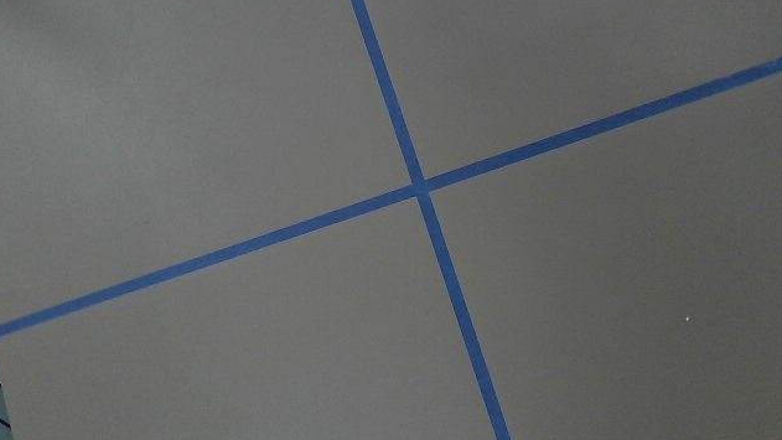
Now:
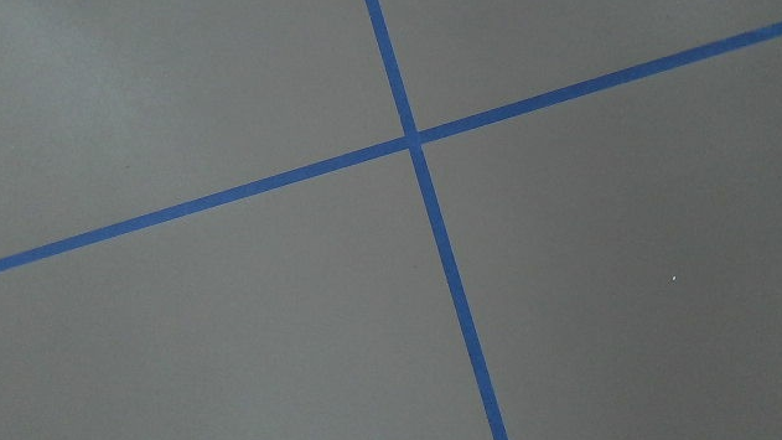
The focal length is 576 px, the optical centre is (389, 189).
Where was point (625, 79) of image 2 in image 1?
[629, 120]
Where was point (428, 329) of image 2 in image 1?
[442, 375]
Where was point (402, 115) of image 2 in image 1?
[409, 164]
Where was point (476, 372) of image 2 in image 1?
[492, 418]
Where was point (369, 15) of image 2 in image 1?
[373, 66]
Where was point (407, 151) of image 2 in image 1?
[415, 199]
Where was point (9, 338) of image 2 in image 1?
[41, 391]
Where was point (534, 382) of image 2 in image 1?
[551, 427]
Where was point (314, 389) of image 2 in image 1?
[333, 437]
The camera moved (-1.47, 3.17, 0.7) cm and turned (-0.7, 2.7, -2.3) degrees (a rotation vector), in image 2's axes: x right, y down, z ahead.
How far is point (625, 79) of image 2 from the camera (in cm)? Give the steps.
Same point in image 1: (629, 120)
Lens distortion: small
Without the rotation = (629, 120) rotated by (0.7, -2.7, 2.3) degrees = (601, 123)
Parallax in y = 123 - 79 = 44 px
Pixels from centre = 123 - 189 = -66 px
Depth = (focal length * move down - pixels from centre * move ahead) / parallax = (576 * 3.17 - (-66) * 0.7) / 44 = (1825.92 - (-46.2)) / 44 = 1872.12 / 44 = 42.5 cm
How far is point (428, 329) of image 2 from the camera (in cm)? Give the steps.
Same point in image 1: (442, 375)
Lens distortion: small
Without the rotation = (442, 375) rotated by (0.7, -2.7, 2.3) degrees = (407, 368)
Parallax in y = 368 - 329 = 39 px
Pixels from centre = 368 - 189 = 179 px
Depth = (focal length * move down - pixels from centre * move ahead) / parallax = (576 * 3.17 - 179 * 0.7) / 39 = (1825.92 - 125.3) / 39 = 1700.62 / 39 = 43.6 cm
